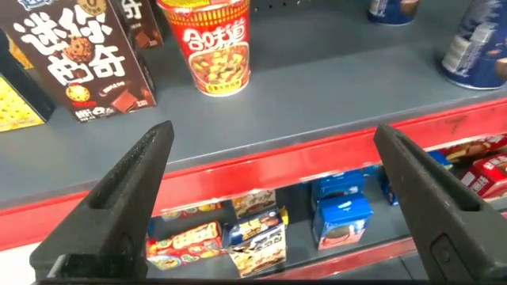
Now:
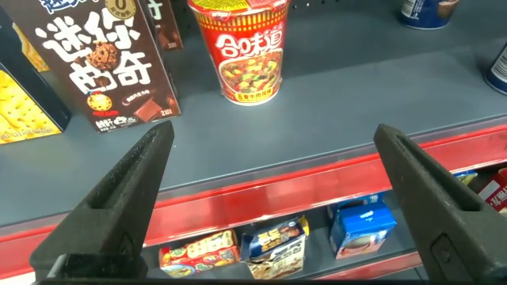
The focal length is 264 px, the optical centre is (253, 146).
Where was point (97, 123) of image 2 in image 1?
[77, 113]
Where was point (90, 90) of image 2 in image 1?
[68, 82]
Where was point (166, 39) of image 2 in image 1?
[147, 37]
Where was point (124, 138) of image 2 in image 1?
[105, 128]
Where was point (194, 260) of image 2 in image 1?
[180, 251]
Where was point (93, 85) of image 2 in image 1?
[71, 77]
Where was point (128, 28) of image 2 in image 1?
[100, 24]
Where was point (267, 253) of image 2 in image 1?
[247, 241]
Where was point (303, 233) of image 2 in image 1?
[281, 221]
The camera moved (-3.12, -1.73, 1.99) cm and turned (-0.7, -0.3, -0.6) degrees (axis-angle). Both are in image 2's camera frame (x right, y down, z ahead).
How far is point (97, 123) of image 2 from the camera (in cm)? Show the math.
Match in image 1: (77, 113)
Lens distortion: small
Without the rotation = (77, 113) rotated by (0.7, 0.3, 0.6) degrees = (79, 108)
Parallax in x = 79 - 97 = -18 px
Pixels from centre = 79 - 253 = -174 px
Depth = (focal length * move right - pixels from centre * move ahead) / parallax = (264 * (-3.12) - (-174) * 1.99) / (-18) = (-823.68 - (-346.26)) / (-18) = -477.42 / (-18) = 26.5 cm
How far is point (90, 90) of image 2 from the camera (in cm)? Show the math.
Match in image 1: (68, 82)
Lens distortion: small
Without the rotation = (68, 82) rotated by (0.7, 0.3, 0.6) degrees = (70, 77)
Parallax in x = 70 - 90 = -20 px
Pixels from centre = 70 - 253 = -183 px
Depth = (focal length * move right - pixels from centre * move ahead) / parallax = (264 * (-3.12) - (-183) * 1.99) / (-20) = (-823.68 - (-364.17)) / (-20) = -459.51 / (-20) = 23.0 cm
